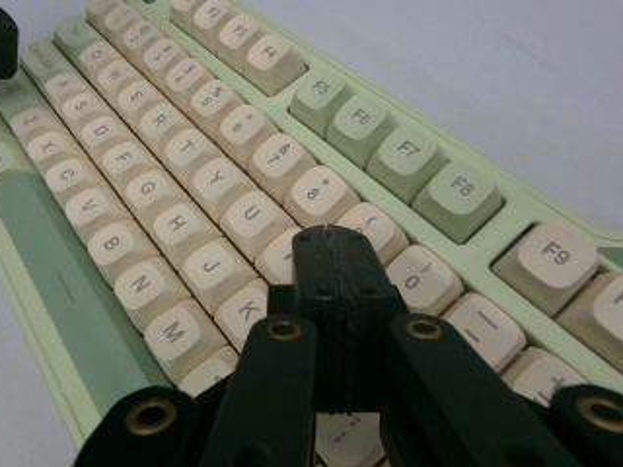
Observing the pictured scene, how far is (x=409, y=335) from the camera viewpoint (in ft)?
0.217

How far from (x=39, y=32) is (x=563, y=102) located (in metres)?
0.282

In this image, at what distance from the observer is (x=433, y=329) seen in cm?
6.9

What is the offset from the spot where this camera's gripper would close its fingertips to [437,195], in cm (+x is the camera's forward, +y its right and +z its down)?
(0.5, 3.1, -1.7)

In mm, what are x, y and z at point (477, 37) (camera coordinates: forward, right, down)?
(203, 78, -92)

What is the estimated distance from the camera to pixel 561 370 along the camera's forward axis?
0.307 ft

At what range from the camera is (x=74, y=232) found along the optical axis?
5.48 inches

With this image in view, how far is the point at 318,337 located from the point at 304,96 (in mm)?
97

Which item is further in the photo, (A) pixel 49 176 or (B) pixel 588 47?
(B) pixel 588 47

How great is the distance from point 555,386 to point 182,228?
0.341 ft

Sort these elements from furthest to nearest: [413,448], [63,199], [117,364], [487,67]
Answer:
[487,67] > [63,199] > [117,364] > [413,448]

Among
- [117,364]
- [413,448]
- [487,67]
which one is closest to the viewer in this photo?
[413,448]

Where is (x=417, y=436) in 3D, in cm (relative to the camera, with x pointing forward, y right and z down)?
(6.3, 1.6, 3.0)

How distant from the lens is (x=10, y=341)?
0.146m

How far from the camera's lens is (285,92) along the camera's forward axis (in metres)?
0.156

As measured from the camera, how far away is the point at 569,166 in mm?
162

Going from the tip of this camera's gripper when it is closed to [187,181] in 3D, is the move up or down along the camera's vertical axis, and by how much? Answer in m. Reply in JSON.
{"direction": "up", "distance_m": 0.024}

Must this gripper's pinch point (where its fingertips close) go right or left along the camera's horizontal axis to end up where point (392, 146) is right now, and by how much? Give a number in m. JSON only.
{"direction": "right", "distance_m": 0.021}

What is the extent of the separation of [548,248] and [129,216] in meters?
0.122

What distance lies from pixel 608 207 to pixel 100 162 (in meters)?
0.180

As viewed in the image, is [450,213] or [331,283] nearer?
[331,283]

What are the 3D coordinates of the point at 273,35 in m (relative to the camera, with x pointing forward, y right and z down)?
(0.156, -0.014, -0.073)

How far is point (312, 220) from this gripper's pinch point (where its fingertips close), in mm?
15

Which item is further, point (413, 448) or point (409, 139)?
point (409, 139)

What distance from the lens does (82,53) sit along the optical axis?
17.9cm

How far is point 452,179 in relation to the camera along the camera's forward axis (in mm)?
118
